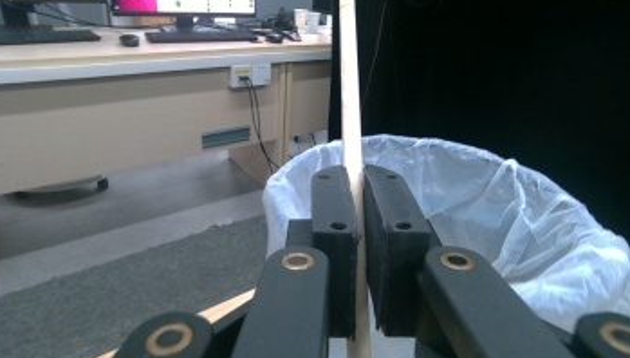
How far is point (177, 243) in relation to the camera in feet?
5.234

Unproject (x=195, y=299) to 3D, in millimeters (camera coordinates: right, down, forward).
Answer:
(-405, 408, 1331)

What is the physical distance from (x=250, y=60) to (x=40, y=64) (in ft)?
2.228

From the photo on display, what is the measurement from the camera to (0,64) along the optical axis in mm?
1102

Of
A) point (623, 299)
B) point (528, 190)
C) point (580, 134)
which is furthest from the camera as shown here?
point (580, 134)

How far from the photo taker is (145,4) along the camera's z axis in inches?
61.60

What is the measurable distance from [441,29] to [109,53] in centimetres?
112.3

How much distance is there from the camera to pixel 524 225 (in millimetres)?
328

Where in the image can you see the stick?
[347,76]

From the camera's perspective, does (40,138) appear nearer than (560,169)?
No

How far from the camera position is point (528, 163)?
3.920 feet

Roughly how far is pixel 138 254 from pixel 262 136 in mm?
691

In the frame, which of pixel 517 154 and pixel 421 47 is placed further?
pixel 421 47

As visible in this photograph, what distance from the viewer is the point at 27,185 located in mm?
1283

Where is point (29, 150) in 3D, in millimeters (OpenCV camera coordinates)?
(-911, -89, 1240)

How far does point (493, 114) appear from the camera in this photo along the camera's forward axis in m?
1.264

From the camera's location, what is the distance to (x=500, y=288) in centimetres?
6.3

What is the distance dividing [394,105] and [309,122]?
17.50 inches

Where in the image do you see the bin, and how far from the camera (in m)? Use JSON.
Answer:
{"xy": [490, 212], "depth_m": 0.364}
